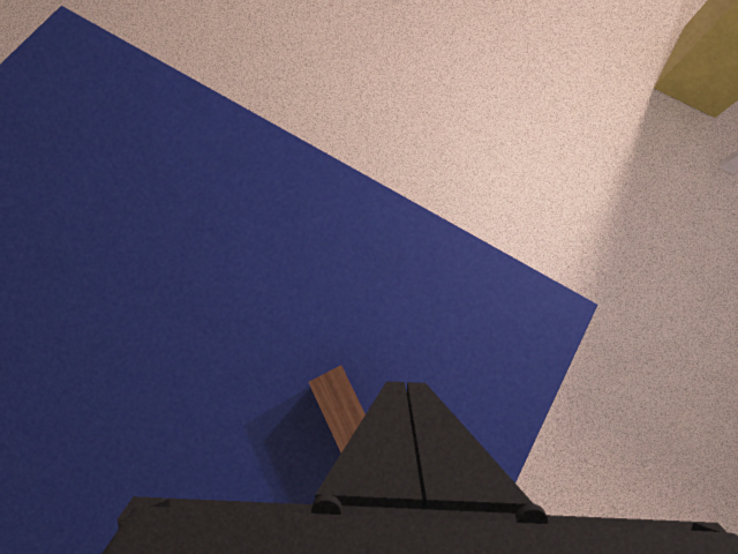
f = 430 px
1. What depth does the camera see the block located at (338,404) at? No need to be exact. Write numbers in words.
Thirty-nine centimetres.
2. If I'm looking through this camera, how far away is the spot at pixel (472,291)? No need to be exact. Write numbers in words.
Forty-eight centimetres.
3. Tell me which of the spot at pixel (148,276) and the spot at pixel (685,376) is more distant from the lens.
The spot at pixel (685,376).
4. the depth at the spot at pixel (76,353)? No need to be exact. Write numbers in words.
Forty-five centimetres.
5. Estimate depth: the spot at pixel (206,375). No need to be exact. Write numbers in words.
Forty-five centimetres.
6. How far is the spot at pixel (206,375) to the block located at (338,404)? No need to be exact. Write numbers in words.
Fifteen centimetres.
